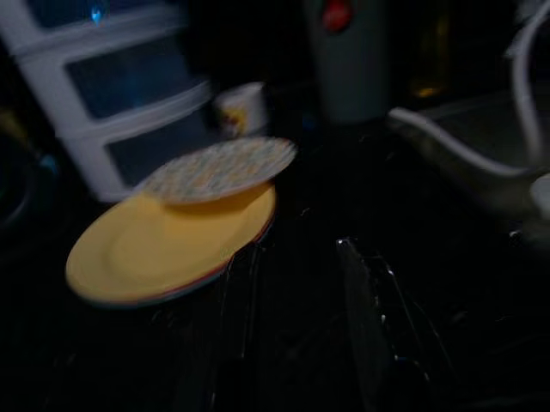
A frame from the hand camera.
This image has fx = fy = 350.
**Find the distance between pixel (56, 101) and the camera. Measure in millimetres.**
The depth is 430 millimeters.

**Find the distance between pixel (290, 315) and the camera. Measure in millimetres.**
The depth is 248 millimeters.

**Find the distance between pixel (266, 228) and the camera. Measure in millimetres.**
The depth is 329 millimeters.

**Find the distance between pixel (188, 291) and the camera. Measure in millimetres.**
The depth is 274 millimeters.

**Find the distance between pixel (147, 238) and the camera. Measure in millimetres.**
The depth is 369 millimeters.

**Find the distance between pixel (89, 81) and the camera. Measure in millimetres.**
The depth is 448 millimeters.

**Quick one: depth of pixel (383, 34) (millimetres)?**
Somewhere near 487 millimeters.

